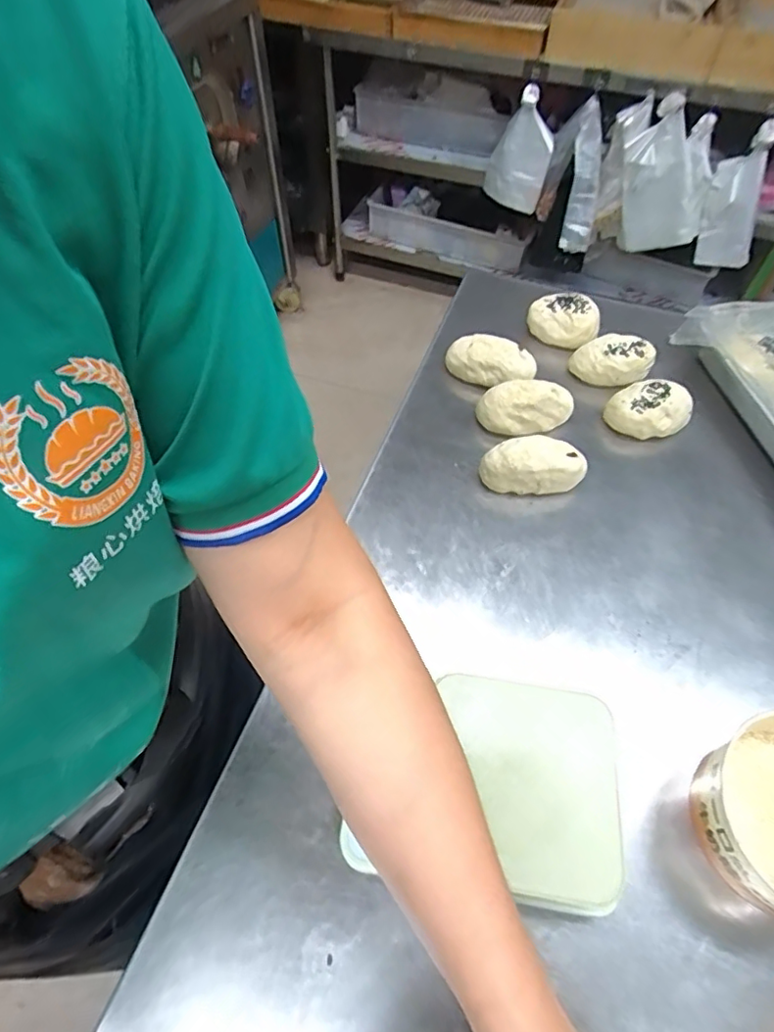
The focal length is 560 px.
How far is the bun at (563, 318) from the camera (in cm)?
70.0
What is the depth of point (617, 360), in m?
0.638
